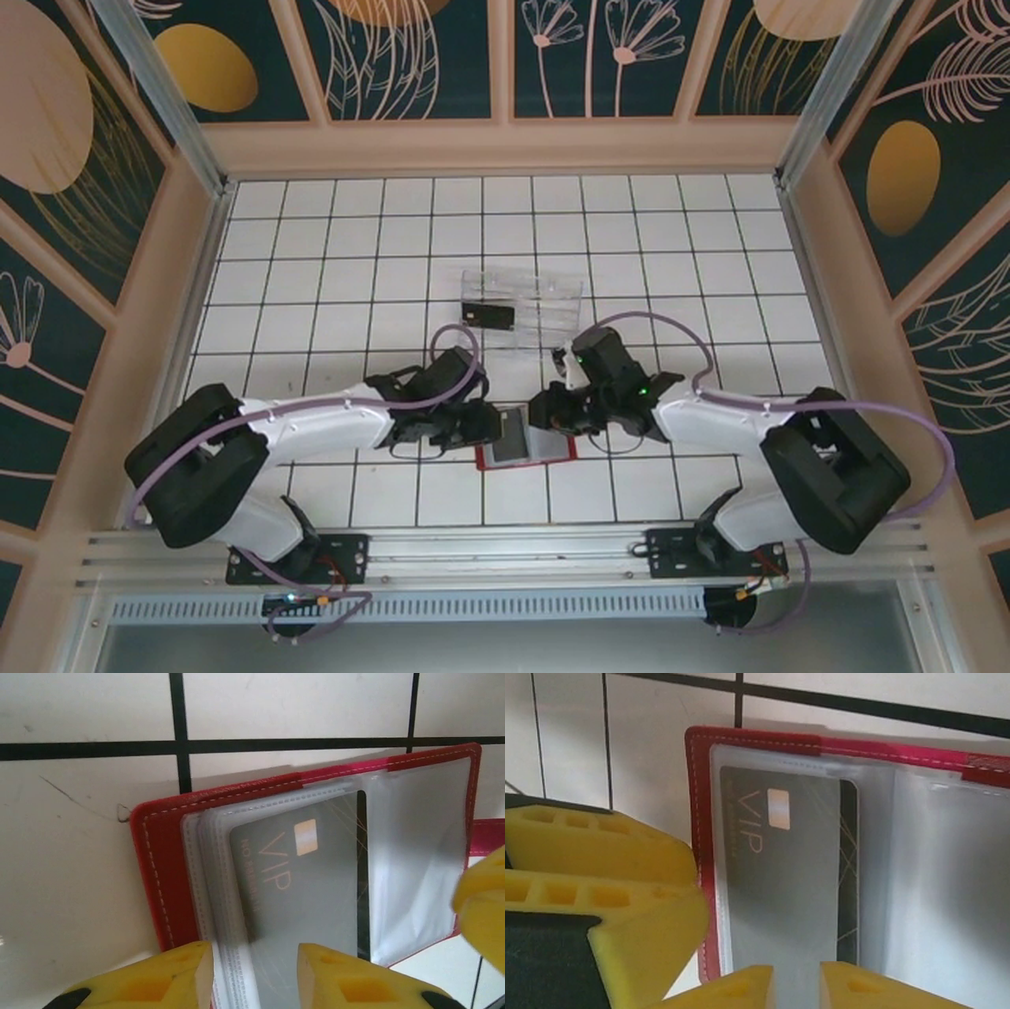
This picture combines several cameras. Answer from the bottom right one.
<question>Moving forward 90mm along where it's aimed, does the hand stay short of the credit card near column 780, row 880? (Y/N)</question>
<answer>N</answer>
